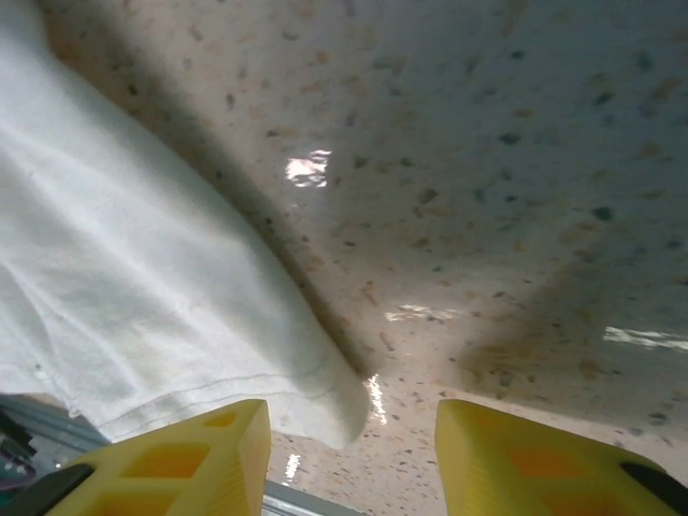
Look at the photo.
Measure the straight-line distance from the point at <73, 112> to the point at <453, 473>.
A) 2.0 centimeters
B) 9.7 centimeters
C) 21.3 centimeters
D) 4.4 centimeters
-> B)
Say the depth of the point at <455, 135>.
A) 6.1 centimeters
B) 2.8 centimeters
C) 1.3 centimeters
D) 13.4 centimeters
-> A)
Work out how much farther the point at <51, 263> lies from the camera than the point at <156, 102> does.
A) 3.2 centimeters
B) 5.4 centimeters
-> A)
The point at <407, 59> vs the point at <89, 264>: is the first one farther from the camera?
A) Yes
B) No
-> B)
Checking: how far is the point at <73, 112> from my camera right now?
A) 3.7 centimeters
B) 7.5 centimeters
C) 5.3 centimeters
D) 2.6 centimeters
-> B)
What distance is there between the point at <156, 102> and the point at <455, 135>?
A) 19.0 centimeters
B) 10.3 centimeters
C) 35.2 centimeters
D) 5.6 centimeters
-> D)
